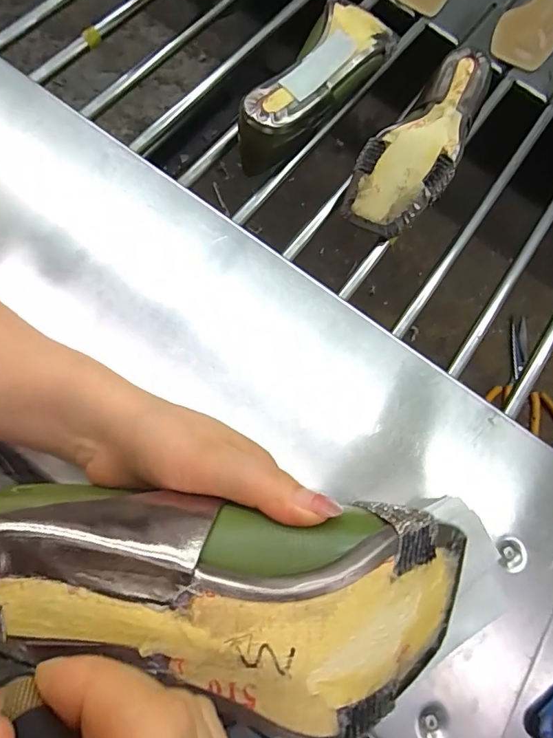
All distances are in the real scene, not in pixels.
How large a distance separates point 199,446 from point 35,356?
10.4 centimetres

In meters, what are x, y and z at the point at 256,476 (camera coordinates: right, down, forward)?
(-0.008, 0.046, 0.201)

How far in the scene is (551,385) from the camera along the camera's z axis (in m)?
0.646

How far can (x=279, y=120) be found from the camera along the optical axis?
1.376 ft

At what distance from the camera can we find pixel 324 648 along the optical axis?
17.4 centimetres

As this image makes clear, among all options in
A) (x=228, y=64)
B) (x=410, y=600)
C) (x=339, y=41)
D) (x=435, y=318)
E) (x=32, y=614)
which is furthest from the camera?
(x=435, y=318)

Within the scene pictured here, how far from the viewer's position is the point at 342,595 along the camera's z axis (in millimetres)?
176

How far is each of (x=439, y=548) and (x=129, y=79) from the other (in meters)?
0.517

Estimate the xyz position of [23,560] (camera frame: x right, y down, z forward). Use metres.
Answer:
(-0.086, 0.064, 0.163)

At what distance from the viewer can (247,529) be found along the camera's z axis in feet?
0.659

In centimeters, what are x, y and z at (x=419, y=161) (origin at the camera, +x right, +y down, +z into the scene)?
(13.4, -19.4, 41.5)

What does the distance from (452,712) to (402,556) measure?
213mm

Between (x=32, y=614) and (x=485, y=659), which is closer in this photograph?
(x=32, y=614)

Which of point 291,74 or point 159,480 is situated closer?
point 159,480

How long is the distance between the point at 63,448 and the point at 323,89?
395 millimetres

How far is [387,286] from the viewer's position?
64.8 centimetres

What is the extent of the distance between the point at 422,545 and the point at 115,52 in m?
0.817

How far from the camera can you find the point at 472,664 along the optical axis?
0.332 meters

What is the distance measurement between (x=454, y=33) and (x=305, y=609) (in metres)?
0.645

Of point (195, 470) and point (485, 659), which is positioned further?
point (485, 659)

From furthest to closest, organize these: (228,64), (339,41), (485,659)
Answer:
1. (228,64)
2. (339,41)
3. (485,659)

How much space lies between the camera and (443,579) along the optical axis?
0.224 metres

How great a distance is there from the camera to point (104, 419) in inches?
8.97
